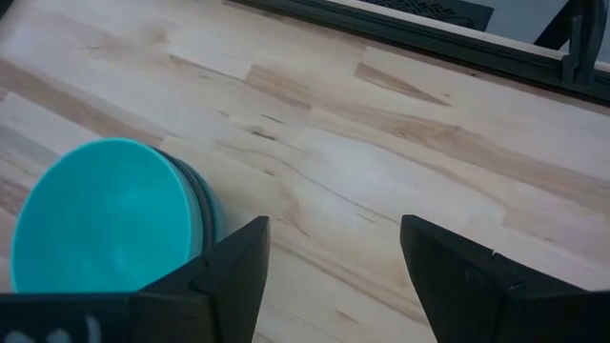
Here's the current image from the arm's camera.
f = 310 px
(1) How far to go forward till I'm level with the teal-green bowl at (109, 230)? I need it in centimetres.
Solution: 13.2 centimetres more.
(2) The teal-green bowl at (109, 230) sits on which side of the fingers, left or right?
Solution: My answer: left.
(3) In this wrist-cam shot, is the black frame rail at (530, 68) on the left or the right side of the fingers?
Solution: Right for the black frame rail at (530, 68).
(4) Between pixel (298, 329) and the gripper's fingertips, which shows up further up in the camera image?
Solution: In the camera image, the gripper's fingertips appear further up.
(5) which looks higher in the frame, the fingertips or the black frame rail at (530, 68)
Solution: In the frame, the black frame rail at (530, 68) appears higher than the fingertips.
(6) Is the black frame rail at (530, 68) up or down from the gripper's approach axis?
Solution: Go up.
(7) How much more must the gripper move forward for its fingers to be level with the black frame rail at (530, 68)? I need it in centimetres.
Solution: Approx. 21.2 centimetres.
